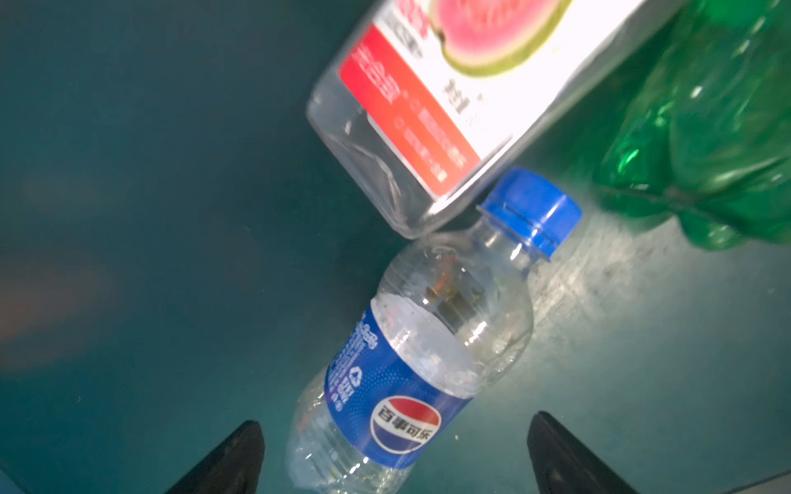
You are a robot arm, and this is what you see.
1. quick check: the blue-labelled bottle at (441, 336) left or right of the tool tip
right
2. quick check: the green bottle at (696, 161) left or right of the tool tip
right
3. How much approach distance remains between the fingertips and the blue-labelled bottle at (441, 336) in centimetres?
1.6 cm
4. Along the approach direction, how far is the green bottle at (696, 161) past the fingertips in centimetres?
2.6 cm
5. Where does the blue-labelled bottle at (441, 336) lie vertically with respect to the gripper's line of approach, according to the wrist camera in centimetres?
2.0 cm up
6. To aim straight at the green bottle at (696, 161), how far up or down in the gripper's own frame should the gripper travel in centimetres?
7.5 cm up
